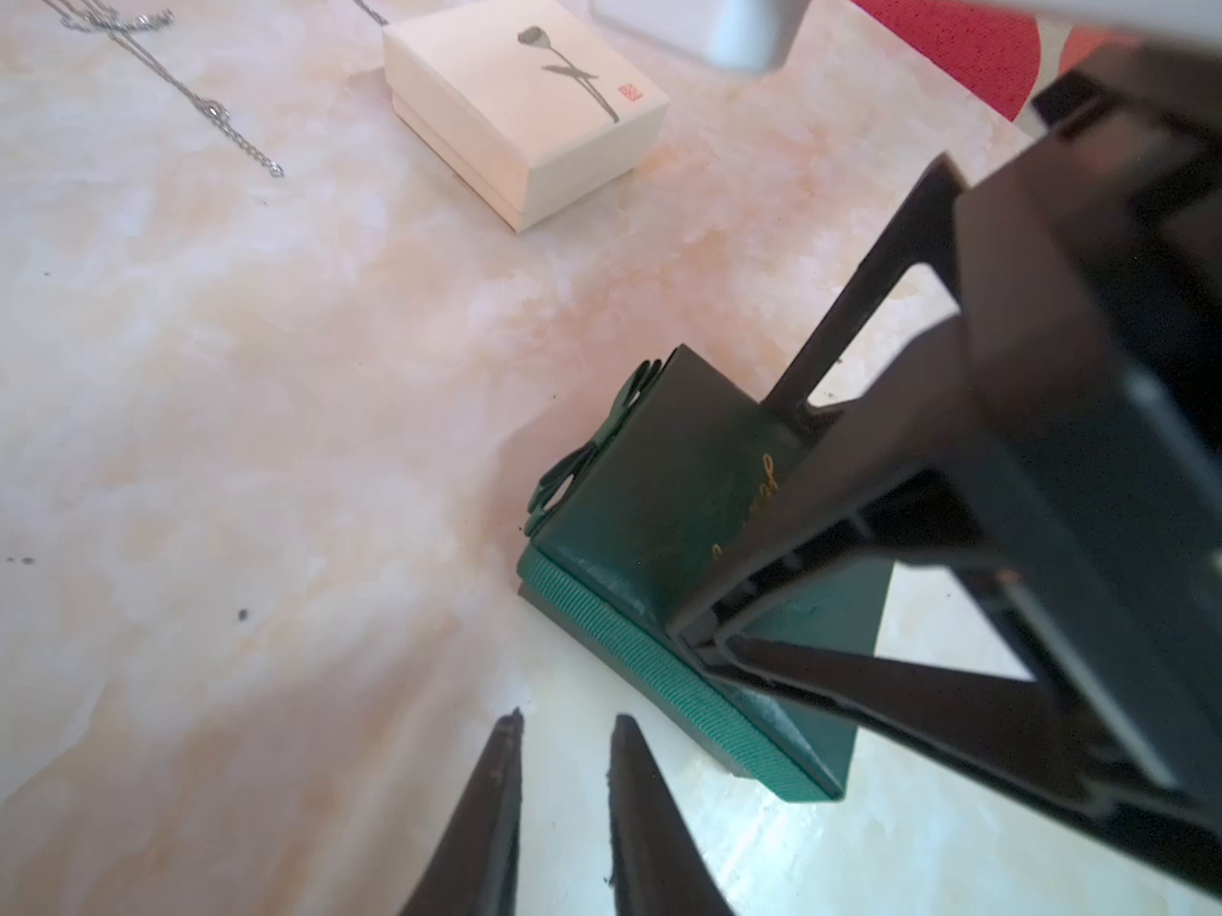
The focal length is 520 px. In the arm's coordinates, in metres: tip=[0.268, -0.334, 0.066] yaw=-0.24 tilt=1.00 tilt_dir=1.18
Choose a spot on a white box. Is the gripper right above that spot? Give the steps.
White box: pixel (528, 110)
Where the gripper would land: (524, 740)
Offset right in the picture: about -0.013 m
Offset up in the picture: about 0.204 m
Picture right, in the arm's axes = (cos(yaw), sin(yaw)) = (cos(-0.24), sin(-0.24)) = (0.971, -0.238)
Picture up, in the arm's axes = (-sin(yaw), cos(yaw)) = (0.238, 0.971)
Move = offset right * picture right + offset up * picture up = -0.013 * (0.971, -0.238) + 0.204 * (0.238, 0.971) = (0.036, 0.201) m
Goal = tip + move = (0.268, -0.334) + (0.036, 0.201) = (0.304, -0.133) m
Distance to move = sqrt(0.036^2 + 0.201^2) = 0.204 m
Lined up (within 0.02 m)? 0.204 >= 0.02, so no
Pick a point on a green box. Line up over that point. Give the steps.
Green box: pixel (639, 502)
Where the gripper would land: (524, 740)
Offset right in the picture: about 0.019 m
Offset up in the picture: about 0.048 m
Picture right, in the arm's axes = (cos(yaw), sin(yaw)) = (cos(-0.24), sin(-0.24)) = (0.971, -0.238)
Picture up, in the arm's axes = (-sin(yaw), cos(yaw)) = (0.238, 0.971)
Move = offset right * picture right + offset up * picture up = 0.019 * (0.971, -0.238) + 0.048 * (0.238, 0.971) = (0.030, 0.042) m
Goal = tip + move = (0.268, -0.334) + (0.030, 0.042) = (0.298, -0.292) m
Distance to move = sqrt(0.030^2 + 0.042^2) = 0.052 m
Lined up to begin with (within 0.02 m)? 0.052 >= 0.02, so no
